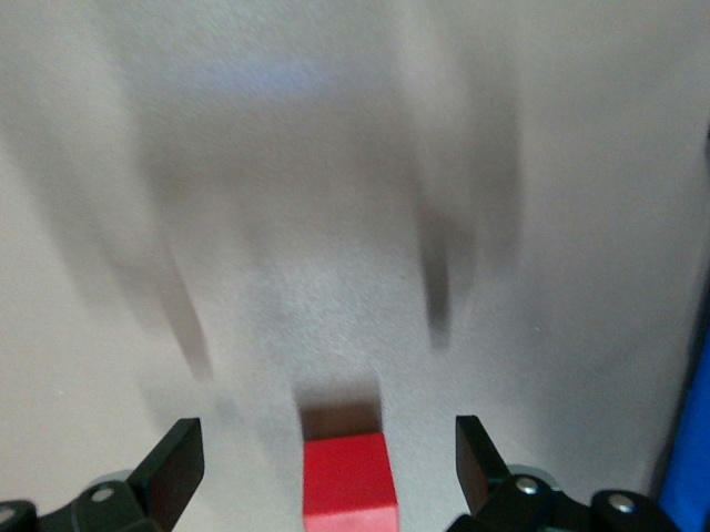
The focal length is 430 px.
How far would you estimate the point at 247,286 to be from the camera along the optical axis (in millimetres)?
153

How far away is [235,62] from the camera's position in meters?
0.124

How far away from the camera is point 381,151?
0.139 metres

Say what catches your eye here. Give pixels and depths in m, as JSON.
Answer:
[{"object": "red cube", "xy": [348, 476], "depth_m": 0.163}]

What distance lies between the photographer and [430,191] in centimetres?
14.6

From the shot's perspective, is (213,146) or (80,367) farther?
(80,367)

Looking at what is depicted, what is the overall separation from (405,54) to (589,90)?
0.062 m

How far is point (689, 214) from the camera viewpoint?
0.527ft

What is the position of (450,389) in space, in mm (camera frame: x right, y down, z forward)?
(40, 52, 182)

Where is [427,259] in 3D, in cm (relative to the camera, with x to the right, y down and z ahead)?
(2.6, -0.3, 15.6)

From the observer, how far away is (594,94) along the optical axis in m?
0.139

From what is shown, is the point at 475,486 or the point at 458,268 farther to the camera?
the point at 458,268

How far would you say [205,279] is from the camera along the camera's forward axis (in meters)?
0.151

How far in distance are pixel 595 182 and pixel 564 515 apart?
0.109m

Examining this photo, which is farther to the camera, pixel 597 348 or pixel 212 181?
pixel 597 348

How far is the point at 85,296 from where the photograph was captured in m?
0.148

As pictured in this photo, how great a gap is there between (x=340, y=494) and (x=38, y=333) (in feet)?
0.404
